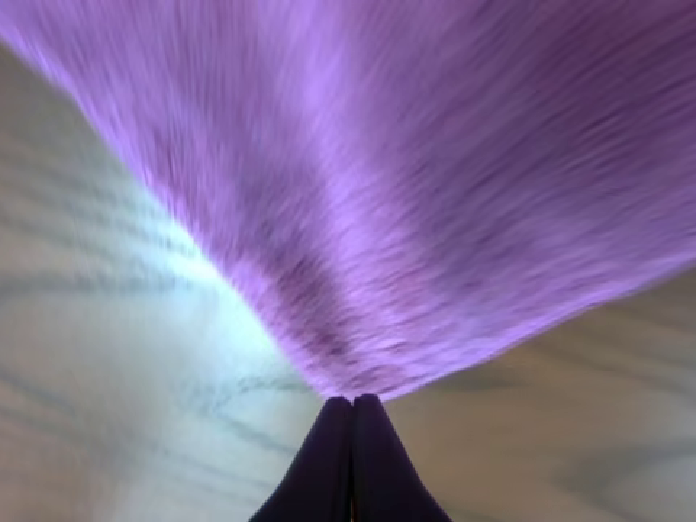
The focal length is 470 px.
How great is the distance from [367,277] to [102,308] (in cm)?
9.5

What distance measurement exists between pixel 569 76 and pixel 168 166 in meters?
0.11

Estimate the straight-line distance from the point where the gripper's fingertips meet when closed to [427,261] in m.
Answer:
0.06

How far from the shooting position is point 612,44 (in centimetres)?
11.6

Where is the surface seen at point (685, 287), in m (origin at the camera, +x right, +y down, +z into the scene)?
(0.102, 0.008, 0.142)

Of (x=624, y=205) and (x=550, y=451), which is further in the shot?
(x=550, y=451)

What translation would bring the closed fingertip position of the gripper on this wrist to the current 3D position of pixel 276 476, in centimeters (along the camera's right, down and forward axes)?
(-2.8, 5.2, 9.3)

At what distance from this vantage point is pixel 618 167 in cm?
12.7

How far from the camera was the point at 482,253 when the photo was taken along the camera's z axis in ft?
0.45

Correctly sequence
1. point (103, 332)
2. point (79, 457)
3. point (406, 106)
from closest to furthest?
point (406, 106) → point (103, 332) → point (79, 457)

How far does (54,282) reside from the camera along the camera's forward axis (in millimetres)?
161

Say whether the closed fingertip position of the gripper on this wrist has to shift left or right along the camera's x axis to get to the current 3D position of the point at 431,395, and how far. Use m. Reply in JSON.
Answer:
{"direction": "right", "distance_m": 0.030}

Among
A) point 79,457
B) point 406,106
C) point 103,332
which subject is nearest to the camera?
point 406,106

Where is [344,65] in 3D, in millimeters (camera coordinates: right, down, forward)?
(-1, -51, 123)

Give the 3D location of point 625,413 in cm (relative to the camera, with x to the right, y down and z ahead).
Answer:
(9.6, 5.3, 16.1)

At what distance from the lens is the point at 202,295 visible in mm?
158

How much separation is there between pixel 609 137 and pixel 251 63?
9.8cm

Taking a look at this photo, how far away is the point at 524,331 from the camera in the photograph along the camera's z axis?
0.497ft

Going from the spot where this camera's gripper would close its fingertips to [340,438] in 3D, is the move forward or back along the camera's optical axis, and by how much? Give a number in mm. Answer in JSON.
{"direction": "back", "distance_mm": 19}

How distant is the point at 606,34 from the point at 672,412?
0.13 m

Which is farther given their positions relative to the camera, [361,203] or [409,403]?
[409,403]

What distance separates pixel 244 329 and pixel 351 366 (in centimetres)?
3.9

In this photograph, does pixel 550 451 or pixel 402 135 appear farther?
pixel 550 451

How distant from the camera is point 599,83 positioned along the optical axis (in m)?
0.12

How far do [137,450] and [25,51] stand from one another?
0.485ft

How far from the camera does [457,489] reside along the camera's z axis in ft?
0.60

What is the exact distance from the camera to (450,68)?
0.12 m
